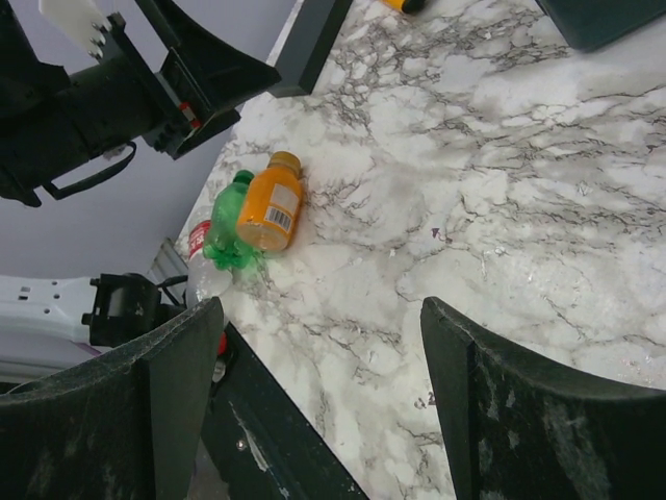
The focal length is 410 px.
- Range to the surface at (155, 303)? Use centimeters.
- 50.0cm
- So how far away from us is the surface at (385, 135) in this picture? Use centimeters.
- 43.5cm
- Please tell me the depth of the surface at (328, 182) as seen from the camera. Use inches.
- 18.9in
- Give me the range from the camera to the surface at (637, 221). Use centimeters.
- 24.6cm
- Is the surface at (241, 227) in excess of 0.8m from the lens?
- no
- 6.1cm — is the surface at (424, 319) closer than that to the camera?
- no
